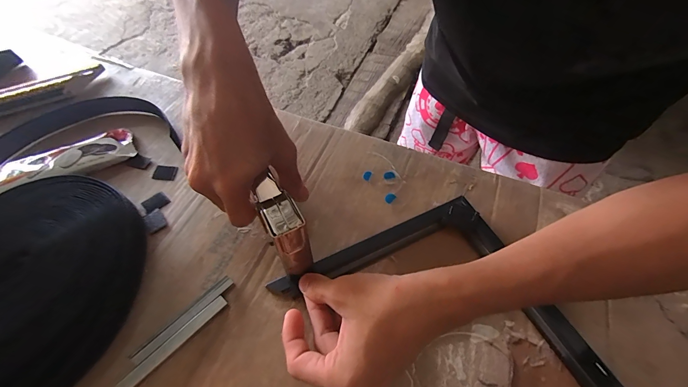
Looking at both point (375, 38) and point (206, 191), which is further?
point (375, 38)

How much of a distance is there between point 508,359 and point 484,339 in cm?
2.0

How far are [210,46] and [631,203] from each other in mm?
304

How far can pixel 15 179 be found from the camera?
31.4 cm

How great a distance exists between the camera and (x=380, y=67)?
68.52 inches

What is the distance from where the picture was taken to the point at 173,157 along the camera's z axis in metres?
0.35

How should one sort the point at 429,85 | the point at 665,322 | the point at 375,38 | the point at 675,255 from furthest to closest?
the point at 375,38 → the point at 429,85 → the point at 665,322 → the point at 675,255

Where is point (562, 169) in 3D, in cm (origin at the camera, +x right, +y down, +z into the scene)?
(29.9, -3.2, 42.5)

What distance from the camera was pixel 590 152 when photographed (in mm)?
404

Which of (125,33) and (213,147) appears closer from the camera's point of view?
(213,147)

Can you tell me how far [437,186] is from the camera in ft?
1.09

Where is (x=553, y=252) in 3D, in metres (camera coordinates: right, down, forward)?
(0.134, 0.038, 0.198)

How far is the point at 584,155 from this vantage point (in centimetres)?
40.8

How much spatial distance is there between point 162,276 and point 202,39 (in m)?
0.20

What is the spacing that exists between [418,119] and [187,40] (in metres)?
0.42

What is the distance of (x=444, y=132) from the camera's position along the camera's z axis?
530 millimetres

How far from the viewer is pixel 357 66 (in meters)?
1.74

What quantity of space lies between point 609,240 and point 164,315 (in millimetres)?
327

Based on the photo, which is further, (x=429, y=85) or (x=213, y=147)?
(x=429, y=85)

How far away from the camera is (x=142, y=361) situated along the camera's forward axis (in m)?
0.23

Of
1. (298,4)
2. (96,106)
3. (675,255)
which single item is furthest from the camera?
(298,4)

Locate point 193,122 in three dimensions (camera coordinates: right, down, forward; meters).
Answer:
(-0.107, -0.050, 0.220)

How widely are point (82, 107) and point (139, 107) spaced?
0.230 feet
